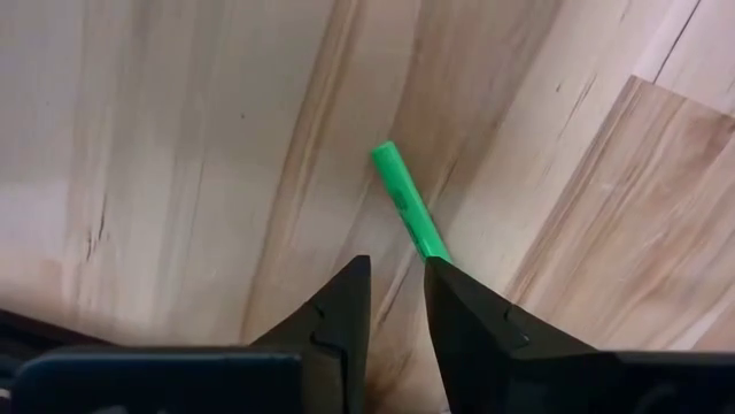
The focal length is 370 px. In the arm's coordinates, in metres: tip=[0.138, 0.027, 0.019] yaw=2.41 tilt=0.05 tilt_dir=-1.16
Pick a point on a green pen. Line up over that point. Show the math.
Green pen: pixel (409, 201)
Where the gripper would land: (400, 228)
Gap right in the image ~ 0.003 m
Gap up in the image ~ 0.013 m
Image right, in the arm's axes = (cos(yaw), sin(yaw)) = (cos(2.41), sin(2.41)) = (-0.744, 0.668)
Image up, in the arm's axes = (-sin(yaw), cos(yaw)) = (-0.668, -0.744)
Move = gap right * image right + gap up * image up = 0.003 * (-0.744, 0.668) + 0.013 * (-0.668, -0.744) = (-0.011, -0.008) m
Goal = tip + move = (0.138, 0.027) + (-0.011, -0.008) = (0.127, 0.019) m
Distance to move = sqrt((-0.011)**2 + (-0.008)**2) = 0.014 m
Lined up already (within 0.02 m)? 0.014 < 0.02, so yes
